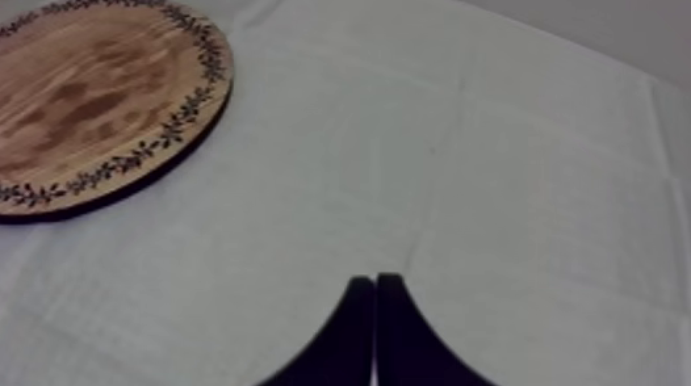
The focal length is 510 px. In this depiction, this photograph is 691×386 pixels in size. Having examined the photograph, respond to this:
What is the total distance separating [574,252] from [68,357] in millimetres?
340

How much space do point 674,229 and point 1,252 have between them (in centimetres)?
51.5

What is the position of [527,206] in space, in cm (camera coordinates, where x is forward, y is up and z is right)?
(37.1, -1.1, 13.8)

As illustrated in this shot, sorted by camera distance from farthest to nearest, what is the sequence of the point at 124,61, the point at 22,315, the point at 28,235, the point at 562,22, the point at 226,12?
the point at 562,22 > the point at 226,12 > the point at 124,61 > the point at 28,235 > the point at 22,315

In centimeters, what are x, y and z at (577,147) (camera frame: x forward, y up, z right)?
(43.0, 4.1, 21.0)

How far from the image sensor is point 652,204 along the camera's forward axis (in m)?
0.393

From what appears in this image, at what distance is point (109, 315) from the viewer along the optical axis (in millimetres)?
262

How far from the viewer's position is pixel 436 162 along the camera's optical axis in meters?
0.388

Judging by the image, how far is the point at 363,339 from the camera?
0.285ft

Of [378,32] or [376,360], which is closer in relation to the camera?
[376,360]

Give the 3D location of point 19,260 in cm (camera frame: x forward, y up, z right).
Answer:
(27.2, -4.4, -20.6)

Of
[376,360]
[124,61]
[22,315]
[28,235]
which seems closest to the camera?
[376,360]

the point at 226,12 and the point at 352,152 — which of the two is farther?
the point at 226,12

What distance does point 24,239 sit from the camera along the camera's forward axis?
0.927 feet

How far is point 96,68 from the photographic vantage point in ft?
1.295

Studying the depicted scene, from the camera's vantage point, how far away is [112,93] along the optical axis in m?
0.376

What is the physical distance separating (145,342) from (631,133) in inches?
18.49

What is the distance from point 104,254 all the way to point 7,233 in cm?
7.6

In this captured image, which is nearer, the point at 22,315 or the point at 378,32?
the point at 22,315

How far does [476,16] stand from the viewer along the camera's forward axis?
1.857 feet

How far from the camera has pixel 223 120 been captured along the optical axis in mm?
385

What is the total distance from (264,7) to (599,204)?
1.241 feet

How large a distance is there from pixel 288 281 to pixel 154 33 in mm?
283
